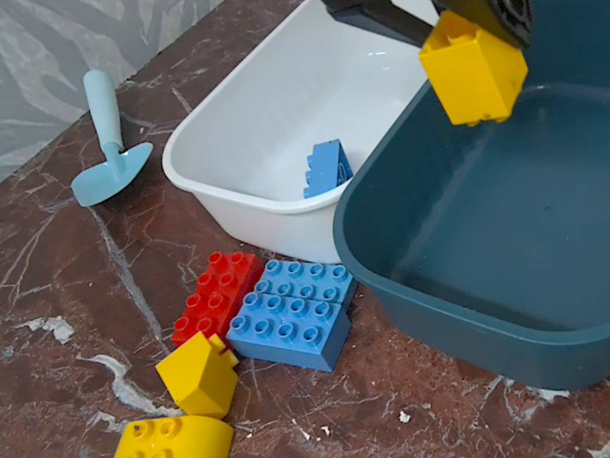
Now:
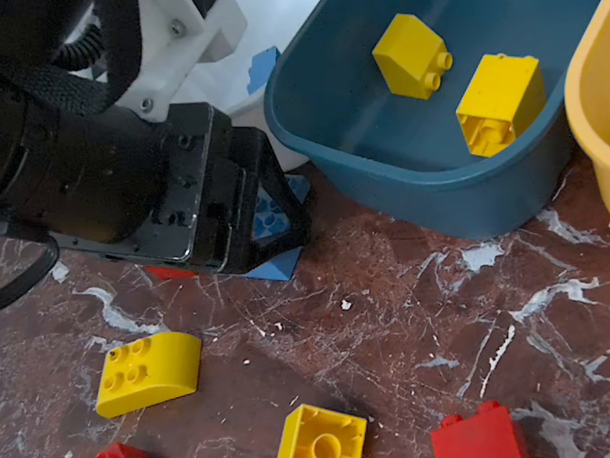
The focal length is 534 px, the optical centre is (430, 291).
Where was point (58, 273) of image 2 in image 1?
[61, 332]
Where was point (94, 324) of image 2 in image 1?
[101, 397]
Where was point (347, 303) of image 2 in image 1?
[405, 416]
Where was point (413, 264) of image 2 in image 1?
[479, 383]
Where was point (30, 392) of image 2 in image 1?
out of view
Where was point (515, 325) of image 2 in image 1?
out of view
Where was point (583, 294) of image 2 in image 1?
out of view
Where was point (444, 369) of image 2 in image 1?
out of view
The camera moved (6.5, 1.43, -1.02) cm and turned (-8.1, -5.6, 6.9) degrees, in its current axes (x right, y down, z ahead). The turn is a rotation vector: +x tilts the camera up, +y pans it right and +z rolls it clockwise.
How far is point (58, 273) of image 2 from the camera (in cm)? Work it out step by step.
Match in image 1: (61, 332)
Lens distortion: small
Without the rotation = (61, 332) rotated by (8.1, 5.6, -6.9) degrees = (138, 295)
Shift in x = 138 − 58 = 80 px
Pixels from centre = 138 − 430 = -292 px
Depth = (focal length × move right − pixels from centre × move ahead) / shift = (534 × 6.5 − (-292) × (-1.02)) / 80 = (3471 − 297.84) / 80 = 3173.16 / 80 = 39.7 cm
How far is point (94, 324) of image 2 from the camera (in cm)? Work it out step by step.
Match in image 1: (101, 397)
Lens distortion: small, but non-square pixels can throw off triangulation
Estimated depth ≈ 36.1 cm
